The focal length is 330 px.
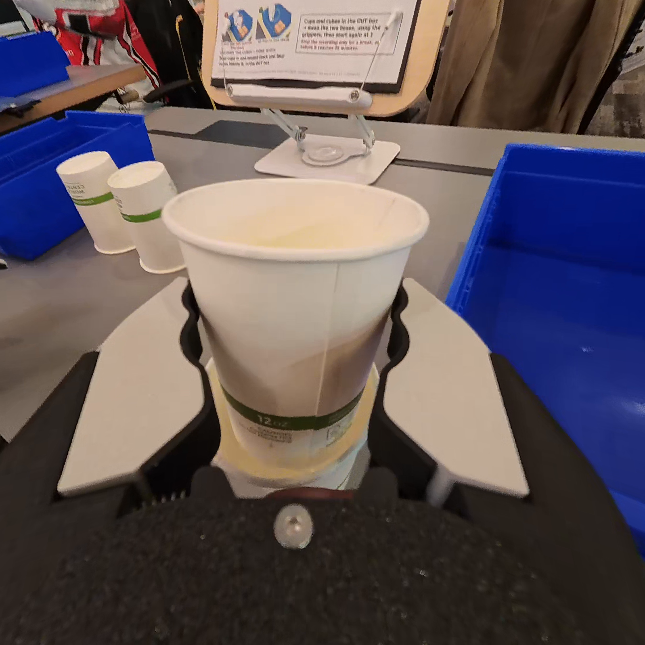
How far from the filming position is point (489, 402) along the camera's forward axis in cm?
7.9

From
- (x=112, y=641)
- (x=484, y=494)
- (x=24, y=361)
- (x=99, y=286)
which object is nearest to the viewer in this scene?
(x=112, y=641)

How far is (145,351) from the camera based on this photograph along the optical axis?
0.084 meters

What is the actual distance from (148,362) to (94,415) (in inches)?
0.67

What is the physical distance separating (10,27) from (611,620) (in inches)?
192.09

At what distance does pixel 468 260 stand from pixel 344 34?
1.128 ft

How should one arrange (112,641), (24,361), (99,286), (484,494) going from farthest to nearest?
(99,286)
(24,361)
(484,494)
(112,641)

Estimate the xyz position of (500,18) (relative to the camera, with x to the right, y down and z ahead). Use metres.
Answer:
(0.558, -0.970, 1.015)

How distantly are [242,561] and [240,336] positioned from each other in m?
0.063

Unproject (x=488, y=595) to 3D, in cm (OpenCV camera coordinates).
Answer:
(2.1, 3.6, 4.7)

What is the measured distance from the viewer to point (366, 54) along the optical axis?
36.7 centimetres

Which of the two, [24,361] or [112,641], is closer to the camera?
[112,641]

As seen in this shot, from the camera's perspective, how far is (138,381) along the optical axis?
0.249ft

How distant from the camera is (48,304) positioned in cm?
36.4

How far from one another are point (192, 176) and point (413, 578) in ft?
2.112

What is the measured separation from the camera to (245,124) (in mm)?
714

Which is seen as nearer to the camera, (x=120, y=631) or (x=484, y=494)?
(x=120, y=631)

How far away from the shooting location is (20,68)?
690mm

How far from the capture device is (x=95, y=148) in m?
0.443

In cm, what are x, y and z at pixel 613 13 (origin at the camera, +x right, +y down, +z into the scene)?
(87.4, -94.1, 99.6)

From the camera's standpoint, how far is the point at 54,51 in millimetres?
733

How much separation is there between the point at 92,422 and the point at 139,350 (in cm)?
2.2
